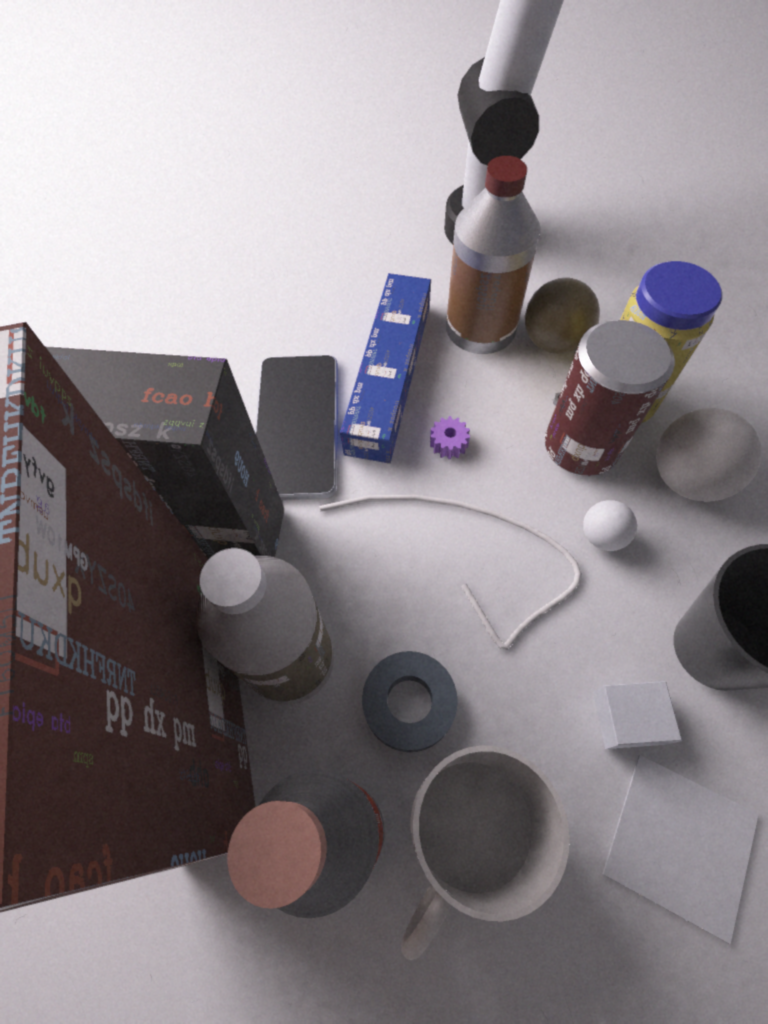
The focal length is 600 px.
<question>How far does the camera sit from the bottle at (x=299, y=844)?</question>
<answer>Its depth is about 19.3 cm.</answer>
<question>Is pixel (x=504, y=898) more than 67 cm from where the picture was taken?</question>
<answer>nope</answer>
<question>What's the distance from my viewpoint to the ball at (x=709, y=454)?</question>
<answer>Approximately 44.5 cm.</answer>
<question>Is pixel (x=271, y=503) less than 30 cm away from where the picture was taken?</question>
<answer>nope</answer>
<question>In this picture, how far from the camera is pixel (x=321, y=387)?</question>
<answer>55.4 cm or so.</answer>
<question>How far away does pixel (x=544, y=337) sit from the point where this was shot?</question>
<answer>About 53.9 cm.</answer>
<question>Checking: how far is the bottle at (x=299, y=844) from the ball at (x=709, y=454)?</question>
<answer>Around 39.8 cm.</answer>
<question>distance camera pixel (x=556, y=38)</question>
<answer>Roughly 82.3 cm from the viewpoint.</answer>
